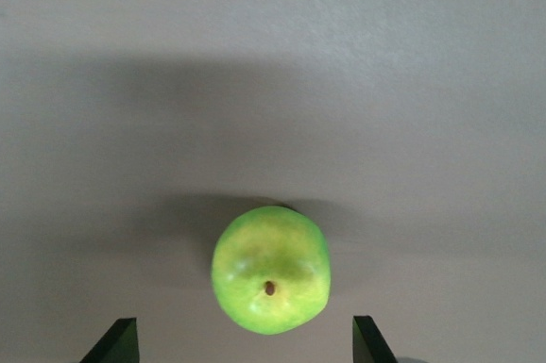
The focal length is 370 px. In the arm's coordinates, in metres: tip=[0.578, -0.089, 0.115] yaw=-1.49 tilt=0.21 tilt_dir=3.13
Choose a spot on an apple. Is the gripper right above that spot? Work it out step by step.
Apple: pixel (271, 271)
Going straight down, the gripper lands at: (251, 264)
Error right in the picture ~ 0.012 m
Error up in the picture ~ -0.004 m
Picture right, in the arm's axes = (cos(yaw), sin(yaw)) = (cos(-1.49), sin(-1.49)) = (0.081, -0.997)
Picture up, in the arm's axes = (-sin(yaw), cos(yaw)) = (0.997, 0.081)
Move = error right * picture right + error up * picture up = 0.012 * (0.081, -0.997) + (-0.004) * (0.997, 0.081) = (-0.003, -0.012) m
Goal = tip + move = (0.578, -0.089) + (-0.003, -0.012) = (0.575, -0.101) m
Length of the move = sqrt((-0.003)**2 + (-0.012)**2) = 0.012 m
Lined up (within 0.02 m)? 0.012 < 0.02, so yes
